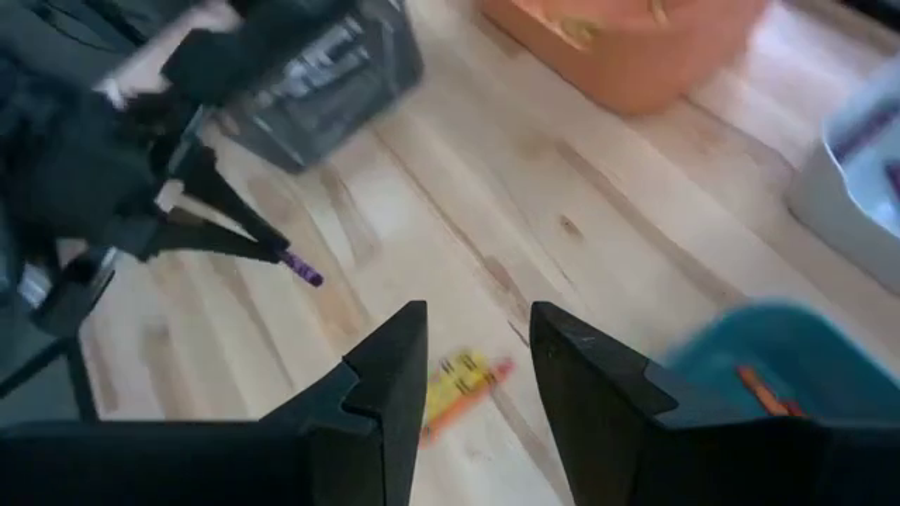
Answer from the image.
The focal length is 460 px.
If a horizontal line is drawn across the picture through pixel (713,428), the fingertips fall above it.
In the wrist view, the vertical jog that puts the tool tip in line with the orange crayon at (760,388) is 124 millimetres down.
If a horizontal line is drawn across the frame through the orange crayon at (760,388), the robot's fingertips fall above it.
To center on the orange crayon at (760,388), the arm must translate right.
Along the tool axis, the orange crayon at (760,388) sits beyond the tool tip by 138 millimetres.
